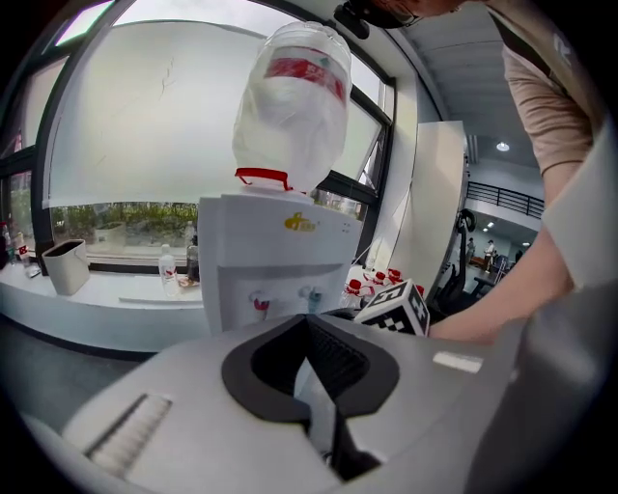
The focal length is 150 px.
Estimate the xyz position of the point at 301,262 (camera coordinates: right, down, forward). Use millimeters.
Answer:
(-10, 30, 255)

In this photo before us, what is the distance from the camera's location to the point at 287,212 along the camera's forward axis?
0.704ft

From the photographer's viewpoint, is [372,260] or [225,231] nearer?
[225,231]

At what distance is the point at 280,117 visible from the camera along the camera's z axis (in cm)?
19.8

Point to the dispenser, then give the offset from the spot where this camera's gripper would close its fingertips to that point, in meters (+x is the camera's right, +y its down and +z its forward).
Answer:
[281,260], offset (-0.051, -0.030, 0.125)

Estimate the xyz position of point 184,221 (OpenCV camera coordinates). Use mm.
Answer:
(-759, -152, 740)

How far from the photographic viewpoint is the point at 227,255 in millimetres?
193

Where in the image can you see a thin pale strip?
(316,386)

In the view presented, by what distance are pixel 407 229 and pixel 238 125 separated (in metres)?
1.352

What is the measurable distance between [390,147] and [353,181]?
673mm

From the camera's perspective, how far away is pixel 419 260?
102.8 cm

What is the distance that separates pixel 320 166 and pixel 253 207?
7.06 inches

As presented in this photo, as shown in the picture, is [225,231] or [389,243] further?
[389,243]

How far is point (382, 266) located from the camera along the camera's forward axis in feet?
4.275

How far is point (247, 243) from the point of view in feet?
0.660

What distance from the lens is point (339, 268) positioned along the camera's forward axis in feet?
1.053

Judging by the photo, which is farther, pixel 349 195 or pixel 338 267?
pixel 349 195

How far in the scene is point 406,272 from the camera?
3.676 feet

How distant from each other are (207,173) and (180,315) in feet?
2.328
